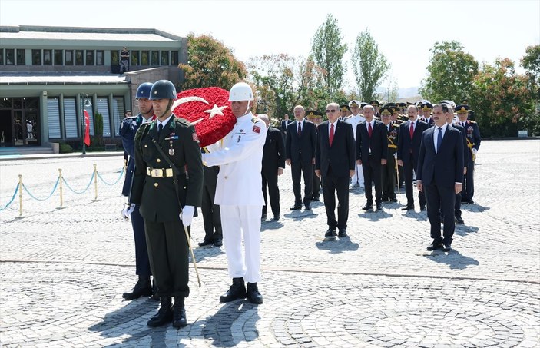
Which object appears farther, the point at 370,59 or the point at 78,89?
the point at 370,59

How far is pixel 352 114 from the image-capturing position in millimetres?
18281

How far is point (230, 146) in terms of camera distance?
6.98 meters

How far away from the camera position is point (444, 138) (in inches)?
382

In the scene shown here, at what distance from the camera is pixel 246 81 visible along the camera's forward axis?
55.6 metres

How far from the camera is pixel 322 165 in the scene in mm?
11180

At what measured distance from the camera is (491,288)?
23.9 ft

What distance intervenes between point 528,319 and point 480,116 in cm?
5309

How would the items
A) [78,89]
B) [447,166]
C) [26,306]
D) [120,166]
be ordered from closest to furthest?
[26,306] < [447,166] < [120,166] < [78,89]

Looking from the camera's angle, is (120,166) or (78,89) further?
(78,89)

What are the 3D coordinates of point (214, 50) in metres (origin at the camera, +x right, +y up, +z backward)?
(-4.58, 10.24, -55.00)

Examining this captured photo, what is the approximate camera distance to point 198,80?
53.3 m

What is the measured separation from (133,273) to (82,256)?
1.55m

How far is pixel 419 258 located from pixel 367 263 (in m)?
0.82

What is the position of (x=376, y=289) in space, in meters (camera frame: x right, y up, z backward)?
(1.18, -1.27, -7.32)

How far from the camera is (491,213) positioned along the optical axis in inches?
516

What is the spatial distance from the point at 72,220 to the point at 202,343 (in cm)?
842

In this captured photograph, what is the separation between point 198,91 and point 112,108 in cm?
4534

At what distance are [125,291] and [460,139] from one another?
5.24 metres

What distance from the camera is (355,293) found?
7164 mm

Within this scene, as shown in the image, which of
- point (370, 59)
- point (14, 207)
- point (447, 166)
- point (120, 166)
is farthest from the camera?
point (370, 59)

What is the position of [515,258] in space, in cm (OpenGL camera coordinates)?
(328, -113, -890)

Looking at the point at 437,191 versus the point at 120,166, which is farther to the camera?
the point at 120,166
